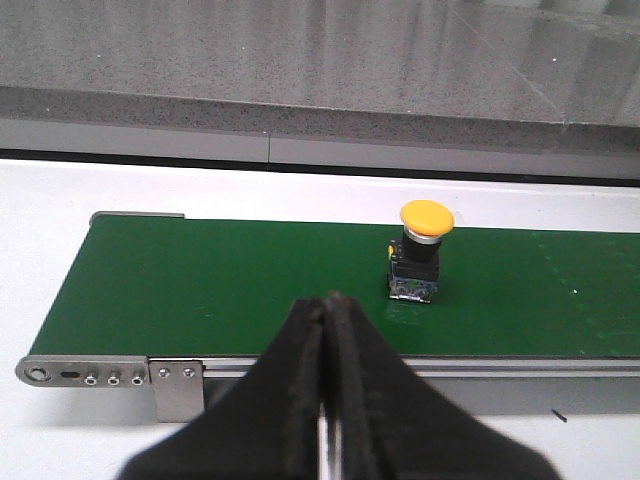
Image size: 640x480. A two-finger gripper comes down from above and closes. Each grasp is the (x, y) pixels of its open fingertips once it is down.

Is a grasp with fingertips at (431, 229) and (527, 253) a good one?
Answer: No

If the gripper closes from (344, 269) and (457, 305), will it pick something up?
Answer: No

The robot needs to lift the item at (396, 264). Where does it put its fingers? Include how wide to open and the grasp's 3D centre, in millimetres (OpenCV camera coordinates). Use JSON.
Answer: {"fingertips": [[382, 244], [460, 252]], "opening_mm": 60, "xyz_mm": [77, 23, 375]}

